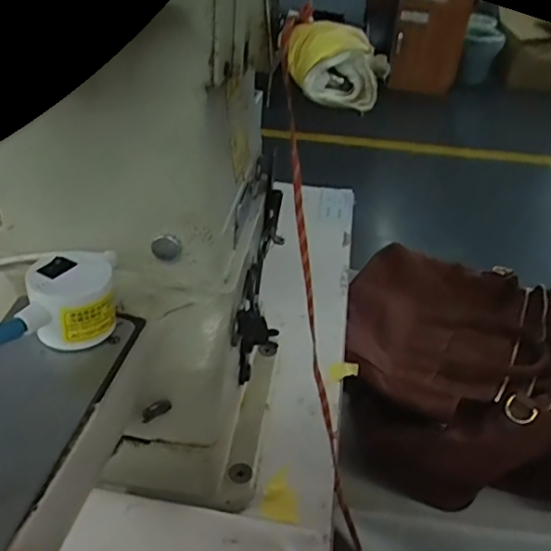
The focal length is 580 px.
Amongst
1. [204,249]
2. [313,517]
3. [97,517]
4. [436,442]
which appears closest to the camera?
[204,249]

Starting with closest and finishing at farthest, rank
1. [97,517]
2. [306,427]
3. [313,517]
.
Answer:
1. [97,517]
2. [313,517]
3. [306,427]

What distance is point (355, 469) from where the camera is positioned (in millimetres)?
636

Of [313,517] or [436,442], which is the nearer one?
[313,517]

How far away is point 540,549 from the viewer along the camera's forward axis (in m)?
0.626

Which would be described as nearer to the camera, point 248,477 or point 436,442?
point 248,477

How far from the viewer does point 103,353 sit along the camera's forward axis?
26.2cm

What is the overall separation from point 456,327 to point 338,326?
10.39 inches

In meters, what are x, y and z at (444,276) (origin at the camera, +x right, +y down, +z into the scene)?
(0.233, 0.002, 0.806)

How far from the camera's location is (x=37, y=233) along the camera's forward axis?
300 millimetres

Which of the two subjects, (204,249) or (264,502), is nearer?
(204,249)

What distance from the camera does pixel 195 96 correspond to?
0.830ft

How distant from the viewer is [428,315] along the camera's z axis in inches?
30.10

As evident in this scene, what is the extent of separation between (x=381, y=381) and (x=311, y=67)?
1.518 ft

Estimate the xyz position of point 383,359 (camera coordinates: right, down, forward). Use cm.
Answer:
(12.2, 9.5, 66.1)

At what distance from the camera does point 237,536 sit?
335 millimetres

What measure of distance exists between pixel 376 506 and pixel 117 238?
474 millimetres

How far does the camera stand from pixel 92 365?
0.842ft

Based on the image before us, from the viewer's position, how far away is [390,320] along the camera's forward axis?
73.6 cm

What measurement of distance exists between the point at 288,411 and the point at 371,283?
361 mm

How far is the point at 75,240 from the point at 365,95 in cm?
16.2

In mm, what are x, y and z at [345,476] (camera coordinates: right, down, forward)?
(77, 220, 640)

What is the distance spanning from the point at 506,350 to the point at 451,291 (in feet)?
0.407
